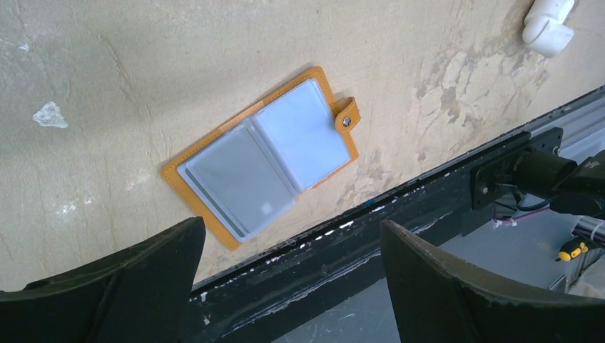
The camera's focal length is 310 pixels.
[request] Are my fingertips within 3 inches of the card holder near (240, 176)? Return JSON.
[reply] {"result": false}
